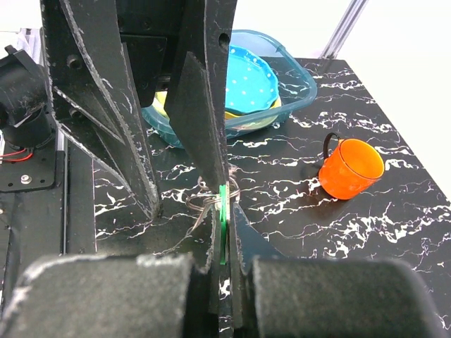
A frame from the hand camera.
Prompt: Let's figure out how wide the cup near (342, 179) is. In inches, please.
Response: Around 3.8 in, I'd say.

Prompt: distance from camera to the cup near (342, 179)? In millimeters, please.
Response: It's roughly 482 mm from the lens.

